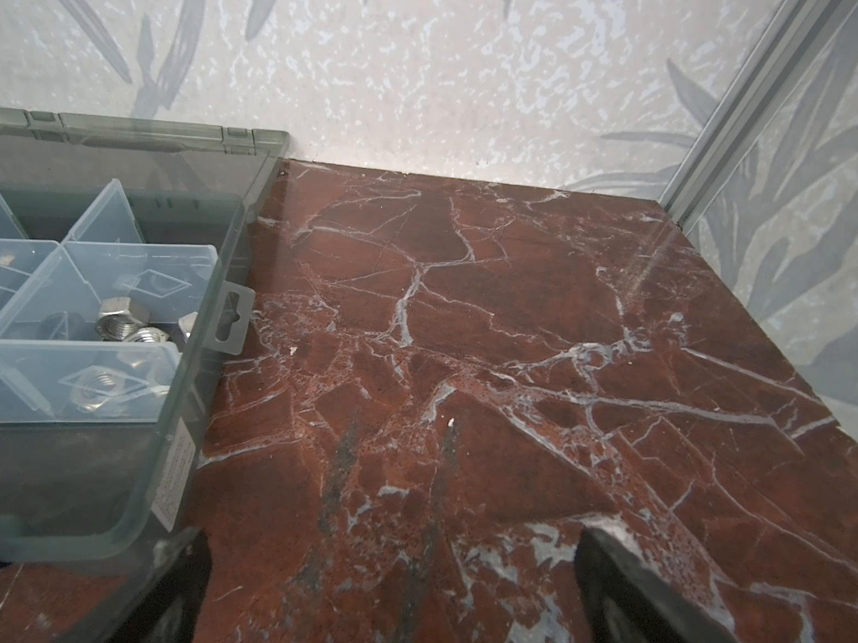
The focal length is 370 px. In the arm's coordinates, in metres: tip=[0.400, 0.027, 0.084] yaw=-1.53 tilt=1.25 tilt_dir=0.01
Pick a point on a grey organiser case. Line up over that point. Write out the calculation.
Grey organiser case: at (193, 399)
Going straight down, the gripper lands at: (368, 612)
Gap right in the image: about -0.078 m
Gap up in the image: about 0.064 m
Image right, in the arm's axes = (cos(yaw), sin(yaw)) = (cos(-1.53), sin(-1.53)) = (0.041, -0.999)
Image up, in the arm's axes = (-sin(yaw), cos(yaw)) = (0.999, 0.041)
Move = gap right * image right + gap up * image up = -0.078 * (0.041, -0.999) + 0.064 * (0.999, 0.041) = (0.061, 0.081) m
Goal = tip + move = (0.400, 0.027) + (0.061, 0.081) = (0.461, 0.108) m
Distance to move = sqrt(0.061^2 + 0.081^2) = 0.101 m
Lined up already (within 0.02 m)? 0.101 >= 0.02, so no
